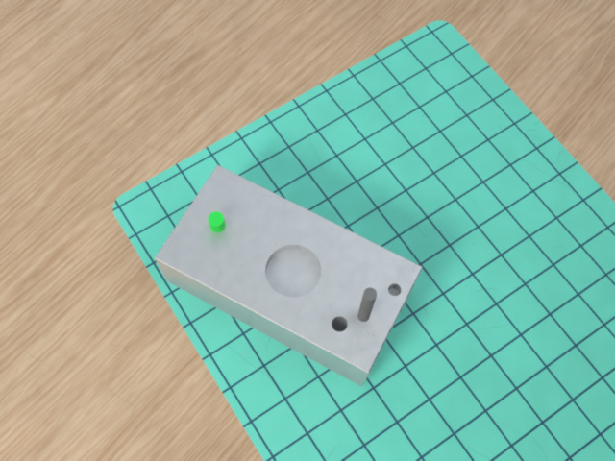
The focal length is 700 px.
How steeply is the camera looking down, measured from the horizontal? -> 67°
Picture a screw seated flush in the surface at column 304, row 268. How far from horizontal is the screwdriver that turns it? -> 90°
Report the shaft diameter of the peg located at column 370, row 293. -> 9 mm
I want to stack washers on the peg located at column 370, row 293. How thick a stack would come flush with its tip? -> 54 mm
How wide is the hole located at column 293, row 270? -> 43 mm
